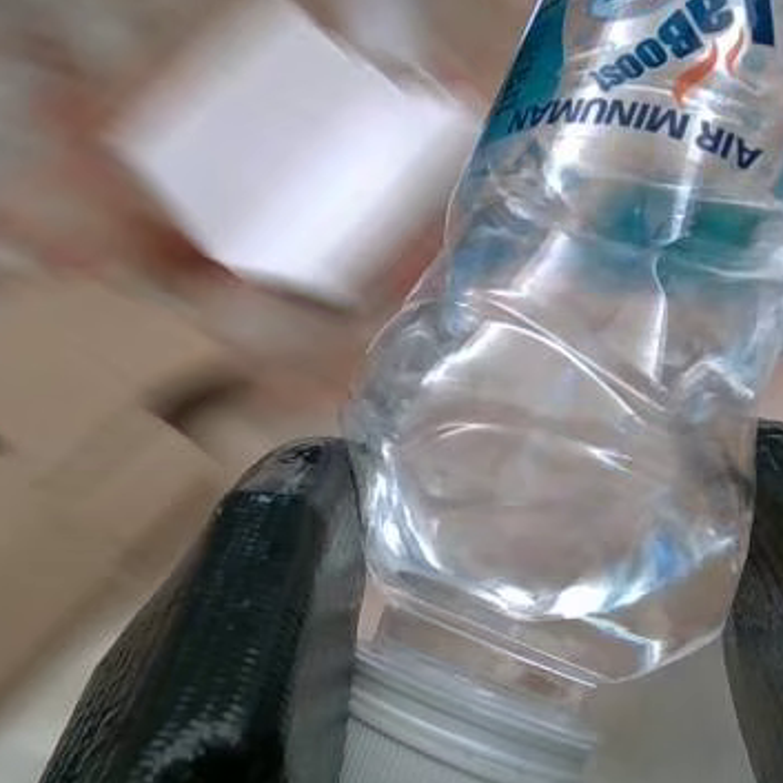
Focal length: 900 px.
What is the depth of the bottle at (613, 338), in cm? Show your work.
Physical size ≈ 4.0 cm
Edges: (428, 273), (758, 390)
Size in the image = √((758 - 428)² + (390 - 273)²) = 350 px
Distance = focal length × physical size / size in the image = 900 × 4.0 / 350 = 10.3 cm
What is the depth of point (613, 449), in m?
0.090
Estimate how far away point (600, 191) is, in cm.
10.0
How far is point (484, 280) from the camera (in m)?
0.101
